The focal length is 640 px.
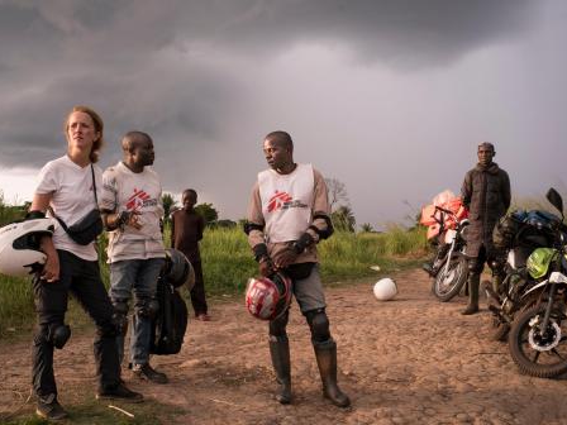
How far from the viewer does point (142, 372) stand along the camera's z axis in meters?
5.02

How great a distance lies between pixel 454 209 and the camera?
10.6 m

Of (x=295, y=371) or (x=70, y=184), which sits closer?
(x=70, y=184)

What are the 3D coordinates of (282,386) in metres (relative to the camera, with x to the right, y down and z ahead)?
(0.00, 1.25, 4.60)

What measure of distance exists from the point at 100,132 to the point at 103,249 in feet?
25.3

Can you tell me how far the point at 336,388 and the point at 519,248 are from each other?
2620 millimetres

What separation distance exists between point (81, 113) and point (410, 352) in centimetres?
369

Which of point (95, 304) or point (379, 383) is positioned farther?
point (379, 383)

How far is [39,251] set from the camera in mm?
3844

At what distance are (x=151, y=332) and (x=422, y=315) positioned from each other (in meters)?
3.75

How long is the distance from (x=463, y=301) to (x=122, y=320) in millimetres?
5898

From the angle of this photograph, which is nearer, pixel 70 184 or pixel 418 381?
pixel 70 184

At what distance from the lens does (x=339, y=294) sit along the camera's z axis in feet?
34.9

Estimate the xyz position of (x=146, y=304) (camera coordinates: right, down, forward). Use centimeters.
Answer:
(-107, 71, 493)

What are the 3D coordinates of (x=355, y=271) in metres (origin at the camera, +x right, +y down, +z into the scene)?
(1.53, 1.26, 13.71)

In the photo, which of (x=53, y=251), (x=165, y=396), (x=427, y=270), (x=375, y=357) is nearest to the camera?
(x=53, y=251)

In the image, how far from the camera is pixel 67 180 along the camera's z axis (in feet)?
13.4

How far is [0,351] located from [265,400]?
3461 millimetres

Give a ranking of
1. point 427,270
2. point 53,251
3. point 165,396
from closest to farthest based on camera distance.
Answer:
1. point 53,251
2. point 165,396
3. point 427,270

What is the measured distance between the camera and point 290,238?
4.39m

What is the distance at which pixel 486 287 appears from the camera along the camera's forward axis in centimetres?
658

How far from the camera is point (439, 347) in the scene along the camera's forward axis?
6219mm

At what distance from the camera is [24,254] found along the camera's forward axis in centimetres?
374
